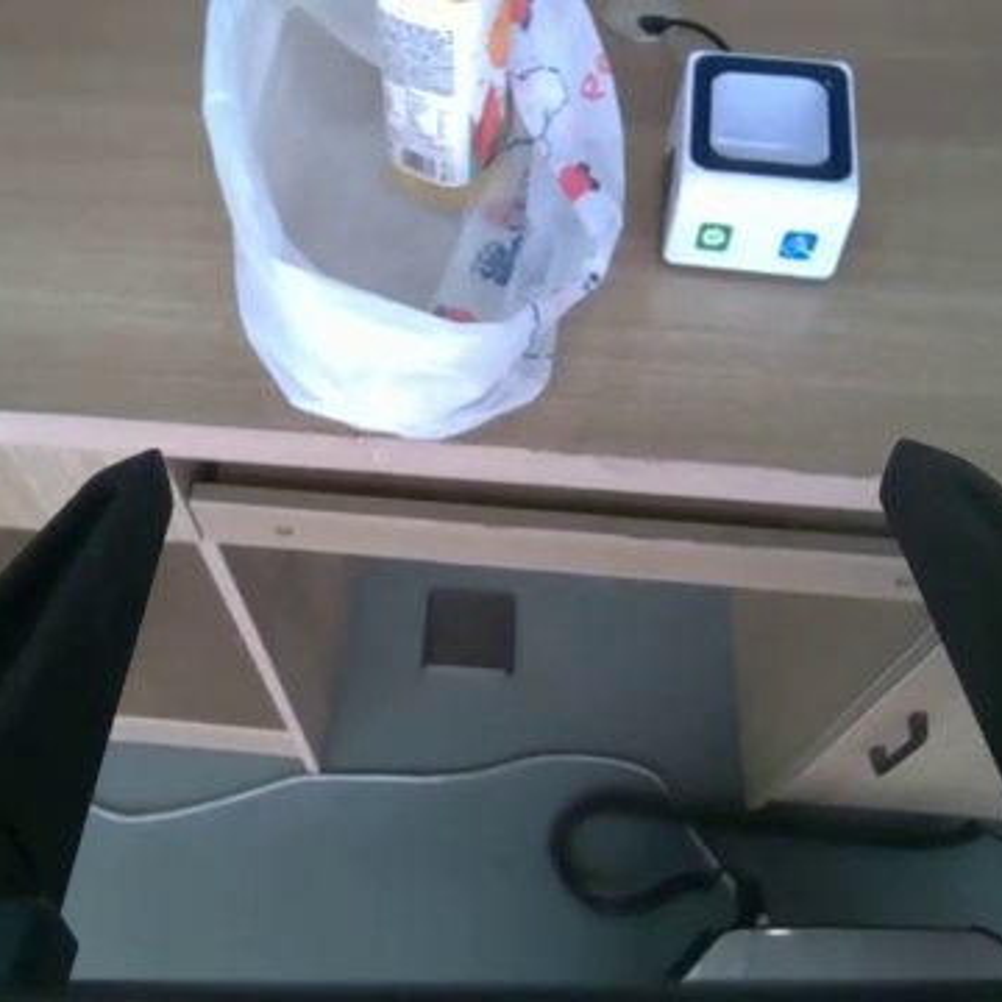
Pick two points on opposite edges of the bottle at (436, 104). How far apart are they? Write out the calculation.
Actual size ≈ 7.0 cm
Endpoints: (385, 104), (507, 104)
Size in the image = 507 − 385 = 122 px
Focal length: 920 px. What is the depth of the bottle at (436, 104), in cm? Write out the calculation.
Distance = focal length × actual size / size in the image = 920 × 7.0 / 122 = 52.8 cm
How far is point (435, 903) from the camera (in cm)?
101.2
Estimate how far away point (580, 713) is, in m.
1.124
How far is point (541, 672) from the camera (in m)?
1.151
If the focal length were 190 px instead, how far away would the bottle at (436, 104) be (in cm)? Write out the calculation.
Distance = focal length × actual size / size in the image = 190 × 7.0 / 122 = 10.9 cm
